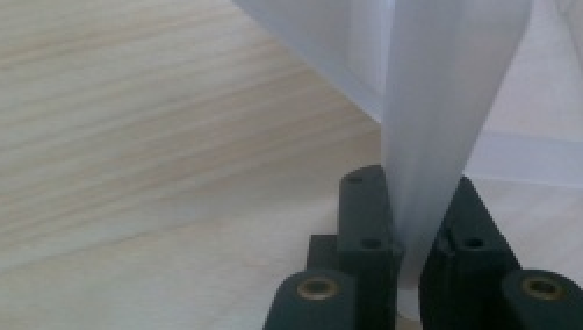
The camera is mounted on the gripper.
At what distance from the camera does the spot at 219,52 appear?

Around 0.155 meters.

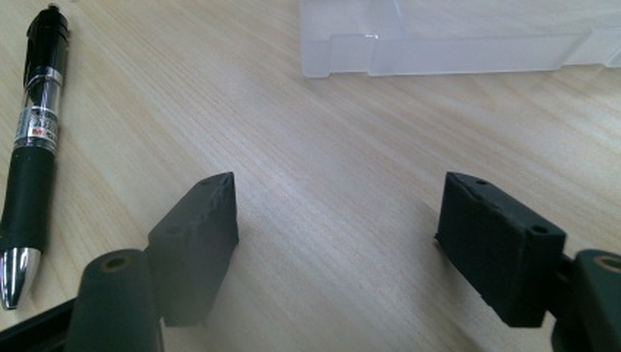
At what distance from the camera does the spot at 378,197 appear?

Around 0.114 meters.

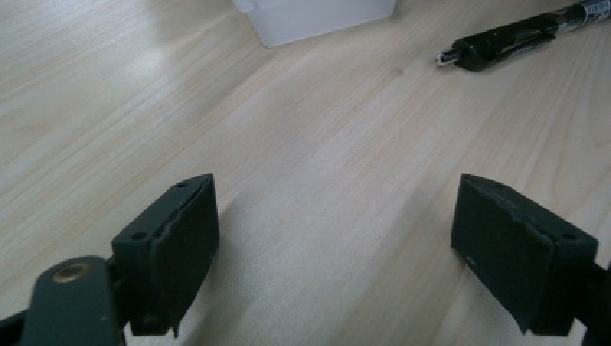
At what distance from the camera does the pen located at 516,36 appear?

Around 0.139 meters.

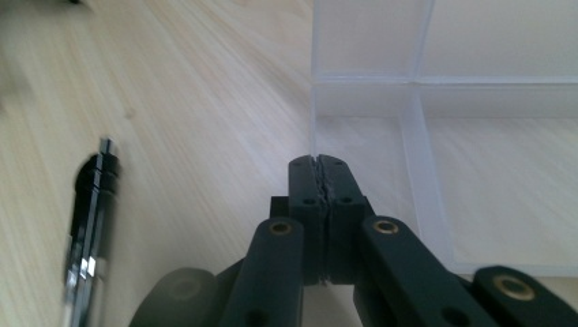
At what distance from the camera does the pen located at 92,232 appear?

Around 0.109 meters.

